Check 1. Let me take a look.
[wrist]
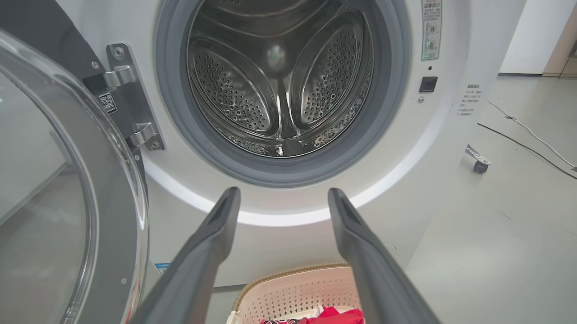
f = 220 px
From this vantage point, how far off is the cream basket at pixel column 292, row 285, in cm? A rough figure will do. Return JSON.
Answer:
{"answer_cm": 41}
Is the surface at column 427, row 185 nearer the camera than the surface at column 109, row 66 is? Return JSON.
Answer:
{"answer": false}
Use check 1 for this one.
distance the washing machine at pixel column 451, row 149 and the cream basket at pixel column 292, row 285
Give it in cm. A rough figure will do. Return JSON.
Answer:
{"answer_cm": 36}
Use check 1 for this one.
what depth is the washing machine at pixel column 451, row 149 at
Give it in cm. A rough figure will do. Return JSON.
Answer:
{"answer_cm": 34}
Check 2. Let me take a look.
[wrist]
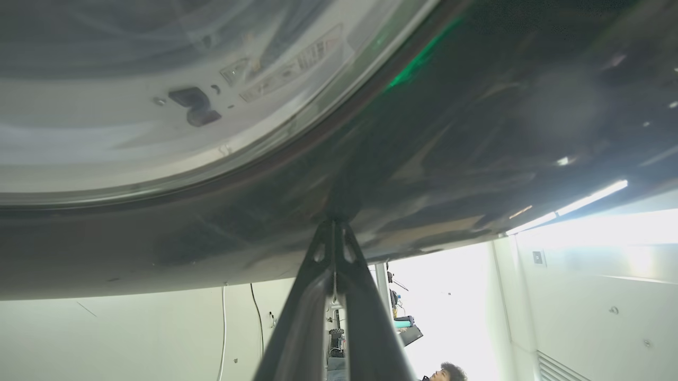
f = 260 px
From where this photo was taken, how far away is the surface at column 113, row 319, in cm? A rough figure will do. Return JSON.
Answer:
{"answer_cm": 57}
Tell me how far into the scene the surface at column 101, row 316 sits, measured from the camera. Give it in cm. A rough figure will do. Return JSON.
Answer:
{"answer_cm": 54}
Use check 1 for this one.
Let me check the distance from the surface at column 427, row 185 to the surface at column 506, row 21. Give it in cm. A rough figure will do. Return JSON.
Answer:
{"answer_cm": 25}
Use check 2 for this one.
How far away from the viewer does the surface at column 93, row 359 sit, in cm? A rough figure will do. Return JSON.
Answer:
{"answer_cm": 50}
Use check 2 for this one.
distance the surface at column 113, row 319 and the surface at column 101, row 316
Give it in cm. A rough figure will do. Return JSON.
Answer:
{"answer_cm": 3}
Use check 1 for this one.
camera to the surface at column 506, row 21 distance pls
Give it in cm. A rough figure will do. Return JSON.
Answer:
{"answer_cm": 24}
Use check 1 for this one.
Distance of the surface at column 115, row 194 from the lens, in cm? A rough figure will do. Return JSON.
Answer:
{"answer_cm": 22}
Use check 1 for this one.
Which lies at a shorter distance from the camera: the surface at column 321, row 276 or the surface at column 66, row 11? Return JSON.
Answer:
{"answer": "surface at column 66, row 11"}
